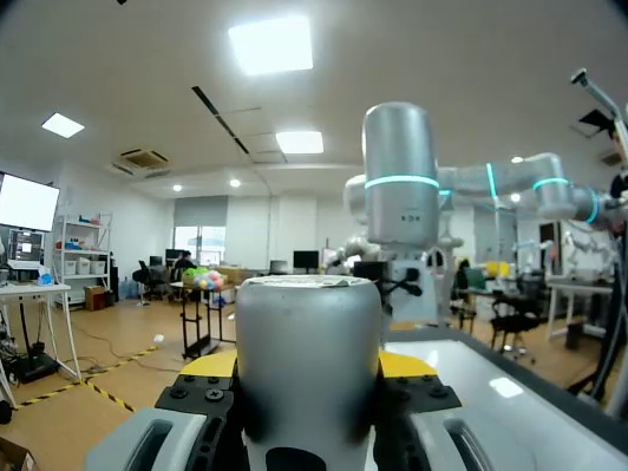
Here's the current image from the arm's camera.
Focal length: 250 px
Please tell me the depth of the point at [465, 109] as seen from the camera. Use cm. 213.4
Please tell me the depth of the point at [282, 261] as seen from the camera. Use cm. 477.3
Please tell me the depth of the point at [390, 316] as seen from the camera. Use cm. 28.1
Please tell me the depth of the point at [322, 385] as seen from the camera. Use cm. 6.5
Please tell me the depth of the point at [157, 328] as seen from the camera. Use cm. 268.6
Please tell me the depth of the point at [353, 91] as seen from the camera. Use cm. 218.6
